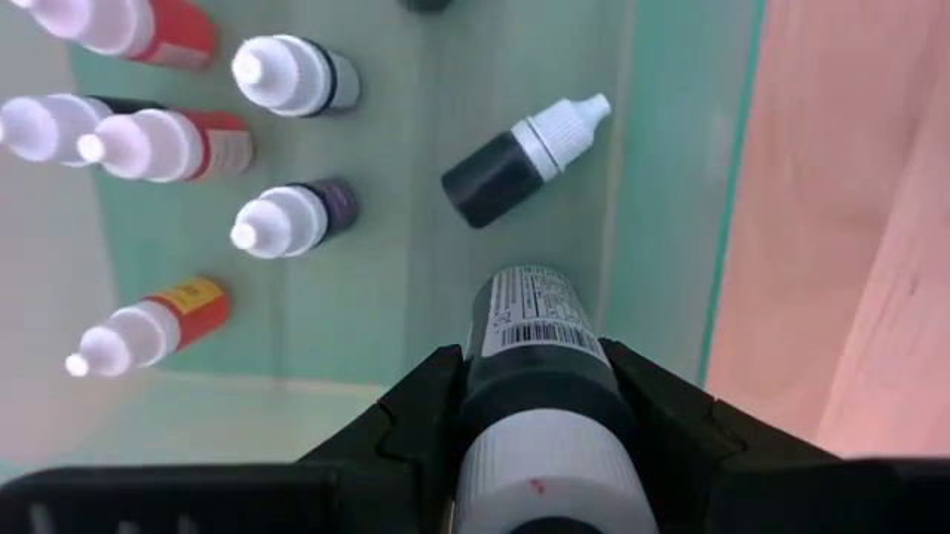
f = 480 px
Which way would you flick the dark food coloring bottle at (299, 214), right or left from the camera's view, to widen its gap to the small bottle at (529, 155)? -> Left
If this photo were rotated 90 degrees counterclockwise, would the dark food coloring bottle at (299, 214) end up below or above the small bottle at (529, 155)? -> Below
